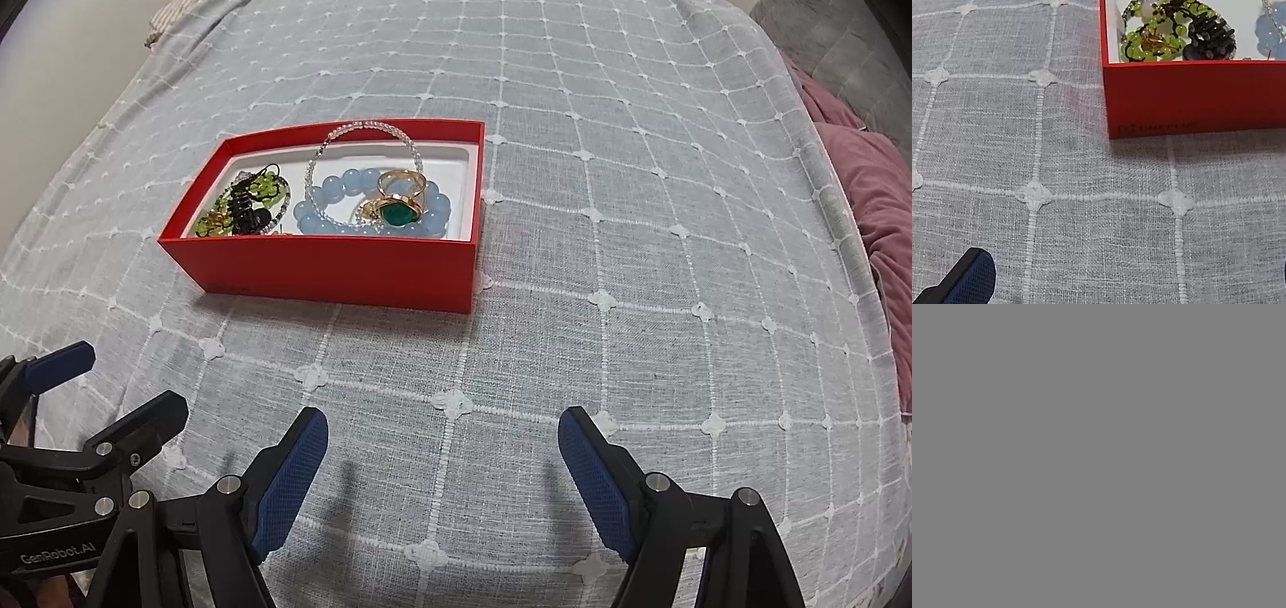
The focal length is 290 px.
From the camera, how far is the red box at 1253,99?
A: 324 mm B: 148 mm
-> B: 148 mm
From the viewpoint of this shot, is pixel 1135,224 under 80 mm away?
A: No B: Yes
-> A: No
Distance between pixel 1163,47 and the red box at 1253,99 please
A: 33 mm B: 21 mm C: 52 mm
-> C: 52 mm
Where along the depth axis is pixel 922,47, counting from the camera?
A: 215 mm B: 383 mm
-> A: 215 mm
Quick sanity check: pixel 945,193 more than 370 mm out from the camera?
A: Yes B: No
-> B: No
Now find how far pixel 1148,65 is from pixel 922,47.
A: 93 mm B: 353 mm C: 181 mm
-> C: 181 mm
